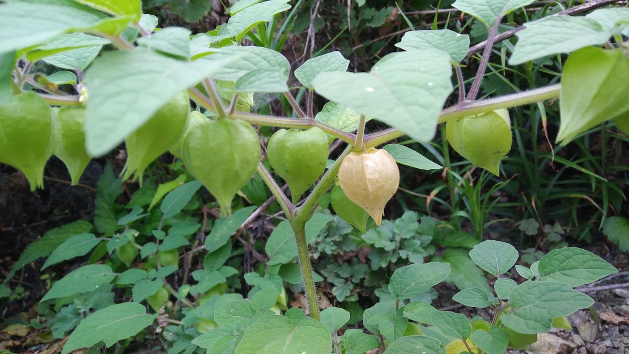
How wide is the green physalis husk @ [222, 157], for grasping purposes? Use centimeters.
2.7 centimeters
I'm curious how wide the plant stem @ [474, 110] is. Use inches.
0.2 inches
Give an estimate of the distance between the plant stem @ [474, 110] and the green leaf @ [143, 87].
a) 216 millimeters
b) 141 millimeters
b
